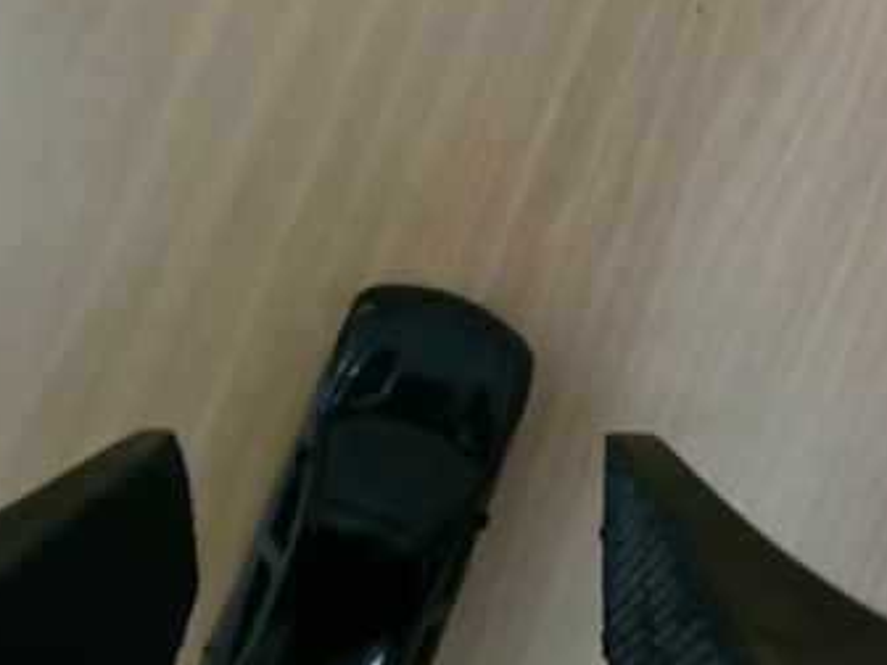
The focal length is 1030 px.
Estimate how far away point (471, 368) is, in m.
0.138
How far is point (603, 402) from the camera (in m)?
0.154
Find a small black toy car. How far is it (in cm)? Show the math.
Pixel: (373, 566)
Edges: (266, 511), (458, 592)
Size in the image = sqrt((458 - 266)^2 + (592 - 511)^2) = 208 px
True size: about 2.7 cm
Distance from the camera = focal length * true size / size in the image = 1030 * 2.7 / 208 = 13.4 cm
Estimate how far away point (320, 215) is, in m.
0.151
